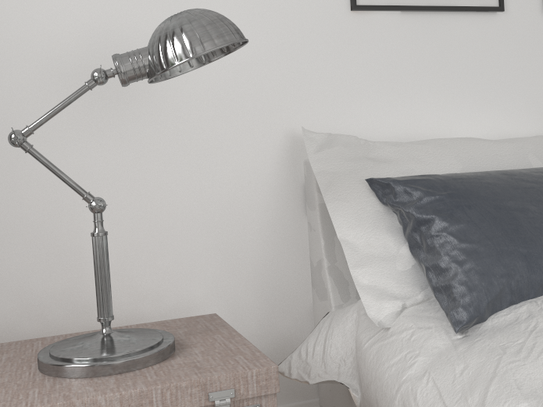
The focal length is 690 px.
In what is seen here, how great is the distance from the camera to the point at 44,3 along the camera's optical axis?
181 centimetres

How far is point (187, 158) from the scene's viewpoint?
6.37 ft

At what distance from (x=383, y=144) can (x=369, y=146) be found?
0.04 meters

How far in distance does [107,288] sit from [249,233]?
0.66 metres

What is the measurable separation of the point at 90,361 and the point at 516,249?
2.99 feet

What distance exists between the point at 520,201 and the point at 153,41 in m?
0.91

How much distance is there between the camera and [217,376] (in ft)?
4.10

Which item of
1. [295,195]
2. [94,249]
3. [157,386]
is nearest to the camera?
[157,386]

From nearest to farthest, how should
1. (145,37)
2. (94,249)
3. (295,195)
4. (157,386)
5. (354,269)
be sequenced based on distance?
(157,386) < (94,249) < (354,269) < (145,37) < (295,195)

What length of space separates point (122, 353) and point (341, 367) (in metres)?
0.63

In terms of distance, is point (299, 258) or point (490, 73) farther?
point (490, 73)

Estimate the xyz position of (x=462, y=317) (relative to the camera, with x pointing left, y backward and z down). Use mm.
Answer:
(-395, -1426, 235)

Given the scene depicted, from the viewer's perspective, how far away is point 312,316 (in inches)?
81.6

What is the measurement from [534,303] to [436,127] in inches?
33.6

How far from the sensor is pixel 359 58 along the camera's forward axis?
6.85ft

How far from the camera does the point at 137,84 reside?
1.89 metres

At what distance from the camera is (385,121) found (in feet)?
6.96

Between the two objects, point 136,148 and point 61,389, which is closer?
point 61,389

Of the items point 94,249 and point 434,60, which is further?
point 434,60

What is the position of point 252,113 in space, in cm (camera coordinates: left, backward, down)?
(5, -199, -26)

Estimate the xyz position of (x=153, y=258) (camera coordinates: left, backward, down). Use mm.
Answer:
(324, -1925, 152)

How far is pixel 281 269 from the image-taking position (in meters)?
2.04

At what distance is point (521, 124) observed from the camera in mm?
2272
